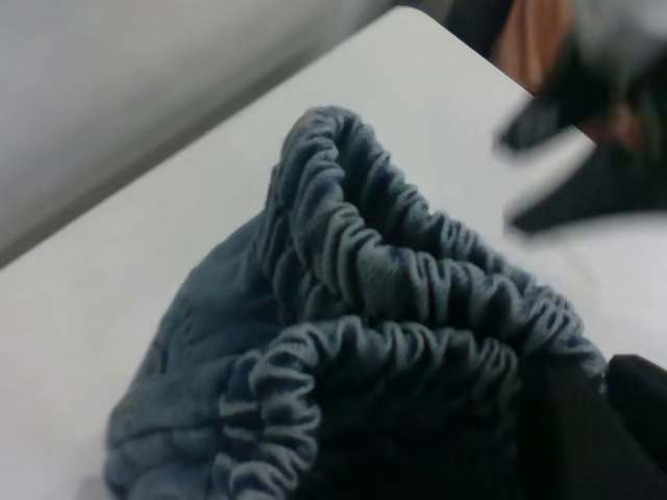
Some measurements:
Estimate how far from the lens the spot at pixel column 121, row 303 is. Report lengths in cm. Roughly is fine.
52 centimeters
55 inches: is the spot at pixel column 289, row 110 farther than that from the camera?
No
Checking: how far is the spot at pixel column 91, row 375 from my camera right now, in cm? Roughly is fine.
48 centimeters
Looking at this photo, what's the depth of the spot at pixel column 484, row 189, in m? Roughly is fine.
0.71 meters
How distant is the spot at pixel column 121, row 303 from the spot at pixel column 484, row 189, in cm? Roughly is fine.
40 centimeters
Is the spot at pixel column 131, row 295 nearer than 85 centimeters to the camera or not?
Yes
